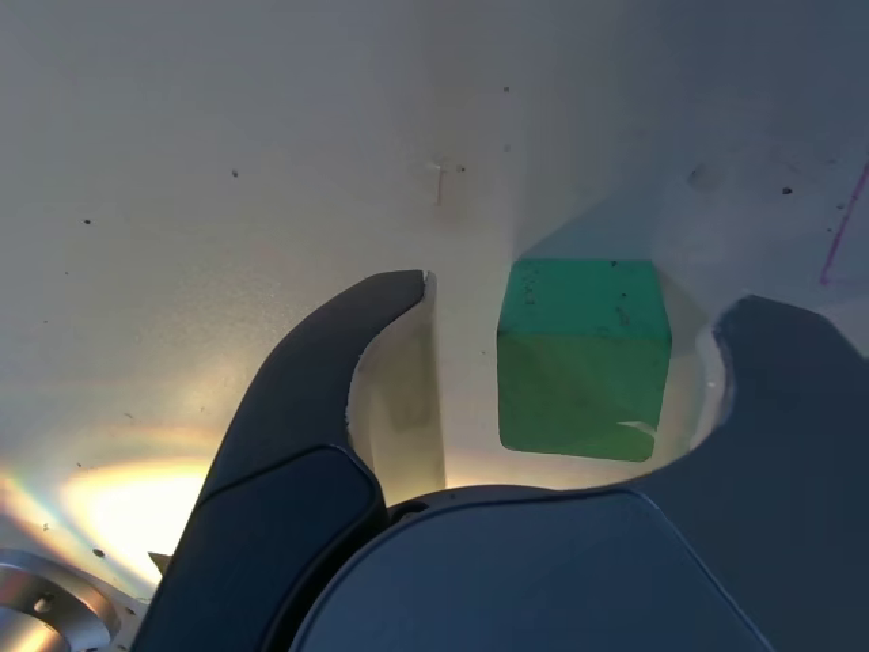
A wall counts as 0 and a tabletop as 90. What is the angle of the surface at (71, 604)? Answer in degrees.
62 deg
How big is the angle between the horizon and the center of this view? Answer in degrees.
55 deg
